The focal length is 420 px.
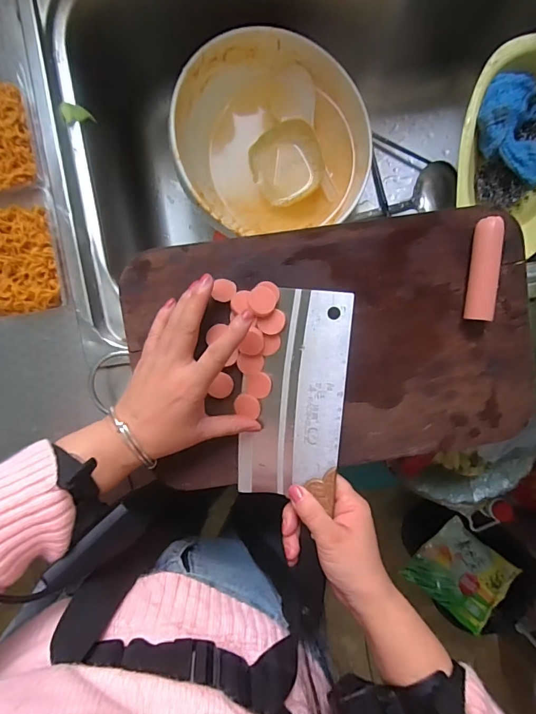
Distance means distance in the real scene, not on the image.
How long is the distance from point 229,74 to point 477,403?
1.576 feet

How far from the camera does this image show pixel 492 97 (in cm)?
45.0

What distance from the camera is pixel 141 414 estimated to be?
327 mm

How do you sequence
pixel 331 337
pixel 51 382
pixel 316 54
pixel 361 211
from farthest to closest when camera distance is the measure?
pixel 361 211 > pixel 316 54 > pixel 51 382 > pixel 331 337

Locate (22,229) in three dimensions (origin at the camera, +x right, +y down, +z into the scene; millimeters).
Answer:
(-221, -115, 381)

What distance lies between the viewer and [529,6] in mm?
466

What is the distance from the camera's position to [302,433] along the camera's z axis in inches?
14.48

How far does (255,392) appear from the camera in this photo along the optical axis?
0.37 meters

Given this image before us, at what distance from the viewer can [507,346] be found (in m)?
0.39

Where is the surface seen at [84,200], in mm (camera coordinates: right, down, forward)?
(-174, -149, 400)

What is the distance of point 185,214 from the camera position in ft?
1.95

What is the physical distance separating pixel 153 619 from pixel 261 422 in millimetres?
167

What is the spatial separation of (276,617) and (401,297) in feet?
0.98

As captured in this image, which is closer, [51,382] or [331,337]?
[331,337]

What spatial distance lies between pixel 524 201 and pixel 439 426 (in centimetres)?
29.3

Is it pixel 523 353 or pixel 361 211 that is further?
pixel 361 211

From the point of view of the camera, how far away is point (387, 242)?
0.37m

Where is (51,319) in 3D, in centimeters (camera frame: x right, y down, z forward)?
(-20.6, -3.6, 40.1)

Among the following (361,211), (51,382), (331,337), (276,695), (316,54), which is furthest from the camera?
(361,211)

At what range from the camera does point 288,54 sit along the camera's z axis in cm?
52.1

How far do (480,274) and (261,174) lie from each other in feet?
1.04

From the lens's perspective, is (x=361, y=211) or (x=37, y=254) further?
(x=361, y=211)

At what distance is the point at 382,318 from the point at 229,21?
1.359 feet
